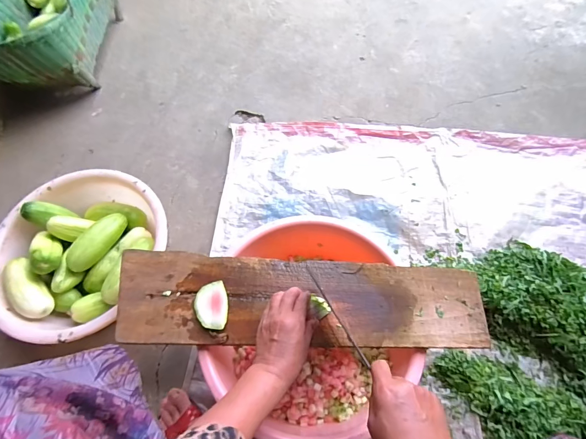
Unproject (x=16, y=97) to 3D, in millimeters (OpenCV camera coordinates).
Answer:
(-877, -387, 1056)

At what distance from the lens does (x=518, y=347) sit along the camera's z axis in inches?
26.68

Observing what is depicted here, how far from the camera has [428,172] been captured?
87.0 centimetres

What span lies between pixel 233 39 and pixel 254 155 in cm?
53.7

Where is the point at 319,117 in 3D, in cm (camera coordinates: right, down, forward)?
(7.8, -30.4, 99.2)

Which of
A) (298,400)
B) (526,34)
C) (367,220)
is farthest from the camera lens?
(526,34)

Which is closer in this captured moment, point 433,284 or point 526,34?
point 433,284

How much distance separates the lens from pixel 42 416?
300 mm

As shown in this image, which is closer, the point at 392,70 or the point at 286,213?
the point at 286,213

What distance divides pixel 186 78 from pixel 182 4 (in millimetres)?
460

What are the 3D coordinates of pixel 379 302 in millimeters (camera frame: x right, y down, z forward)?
(146, 140, 563)

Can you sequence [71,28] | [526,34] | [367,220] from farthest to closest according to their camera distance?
[526,34], [71,28], [367,220]

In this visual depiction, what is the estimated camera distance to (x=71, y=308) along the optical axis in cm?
68.7

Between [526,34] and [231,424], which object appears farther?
[526,34]

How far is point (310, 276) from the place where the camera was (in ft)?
1.925

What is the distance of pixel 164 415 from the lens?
0.632 m

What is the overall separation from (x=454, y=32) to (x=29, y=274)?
4.647 feet

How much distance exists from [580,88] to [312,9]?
3.025ft

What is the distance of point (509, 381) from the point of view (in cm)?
64.2

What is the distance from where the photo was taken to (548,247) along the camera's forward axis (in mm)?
772

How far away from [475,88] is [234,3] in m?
0.930

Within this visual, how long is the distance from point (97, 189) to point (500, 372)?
0.965 metres

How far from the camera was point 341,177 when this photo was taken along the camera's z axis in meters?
0.869
